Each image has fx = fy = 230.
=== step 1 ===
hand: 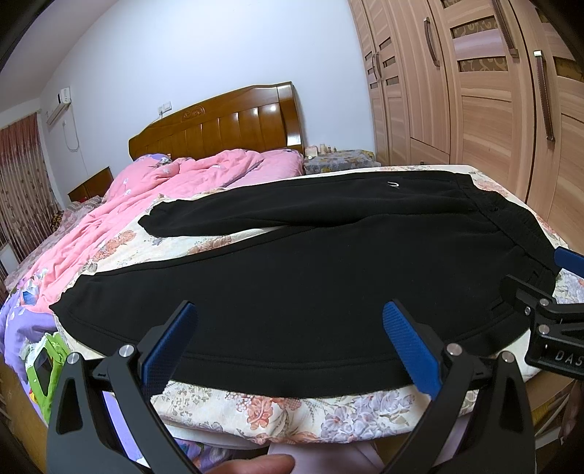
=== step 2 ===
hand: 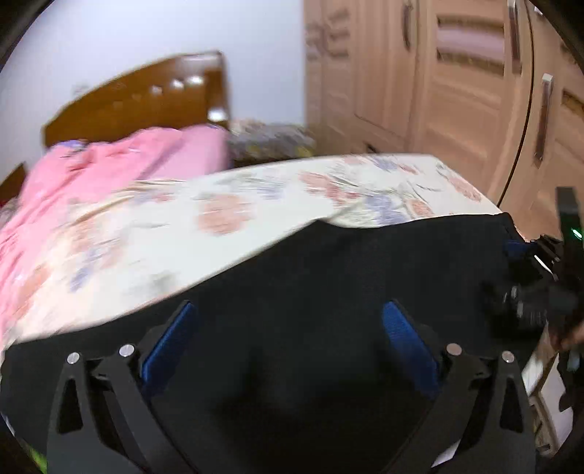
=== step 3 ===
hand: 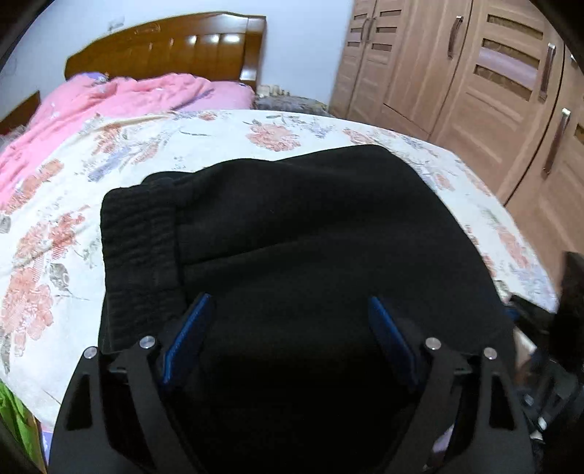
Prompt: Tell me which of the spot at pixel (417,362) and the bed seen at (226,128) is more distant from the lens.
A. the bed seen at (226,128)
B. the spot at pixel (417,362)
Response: A. the bed seen at (226,128)

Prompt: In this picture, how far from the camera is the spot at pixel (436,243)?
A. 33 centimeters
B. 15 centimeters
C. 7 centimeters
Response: B. 15 centimeters

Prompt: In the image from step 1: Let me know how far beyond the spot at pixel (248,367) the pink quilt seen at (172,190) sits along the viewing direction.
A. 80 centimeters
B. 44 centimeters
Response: A. 80 centimeters

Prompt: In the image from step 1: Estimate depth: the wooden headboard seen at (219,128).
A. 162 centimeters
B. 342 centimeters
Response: A. 162 centimeters

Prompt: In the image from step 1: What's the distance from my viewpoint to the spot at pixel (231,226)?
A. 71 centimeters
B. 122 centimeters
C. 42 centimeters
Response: C. 42 centimeters

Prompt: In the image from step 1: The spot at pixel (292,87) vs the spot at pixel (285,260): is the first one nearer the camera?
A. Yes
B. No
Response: B. No

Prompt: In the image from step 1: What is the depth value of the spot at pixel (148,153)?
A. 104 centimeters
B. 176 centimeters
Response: B. 176 centimeters

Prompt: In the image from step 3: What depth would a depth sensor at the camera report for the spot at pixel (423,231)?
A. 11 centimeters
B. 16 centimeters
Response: B. 16 centimeters

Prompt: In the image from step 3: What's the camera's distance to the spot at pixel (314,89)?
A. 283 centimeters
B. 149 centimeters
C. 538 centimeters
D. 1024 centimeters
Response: B. 149 centimeters

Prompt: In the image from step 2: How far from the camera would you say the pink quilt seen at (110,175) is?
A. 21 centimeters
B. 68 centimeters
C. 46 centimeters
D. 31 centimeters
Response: B. 68 centimeters

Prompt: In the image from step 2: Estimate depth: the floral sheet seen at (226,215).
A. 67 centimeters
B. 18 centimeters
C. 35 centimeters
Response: C. 35 centimeters

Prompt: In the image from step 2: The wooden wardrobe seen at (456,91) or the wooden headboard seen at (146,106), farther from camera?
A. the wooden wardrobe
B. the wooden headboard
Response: B. the wooden headboard

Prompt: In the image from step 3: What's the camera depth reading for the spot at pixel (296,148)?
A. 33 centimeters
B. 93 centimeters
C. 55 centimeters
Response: A. 33 centimeters

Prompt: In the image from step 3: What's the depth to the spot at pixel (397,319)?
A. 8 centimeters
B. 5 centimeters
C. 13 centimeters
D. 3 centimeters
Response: A. 8 centimeters

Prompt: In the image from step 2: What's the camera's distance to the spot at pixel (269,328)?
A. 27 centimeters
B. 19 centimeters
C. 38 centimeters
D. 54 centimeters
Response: B. 19 centimeters

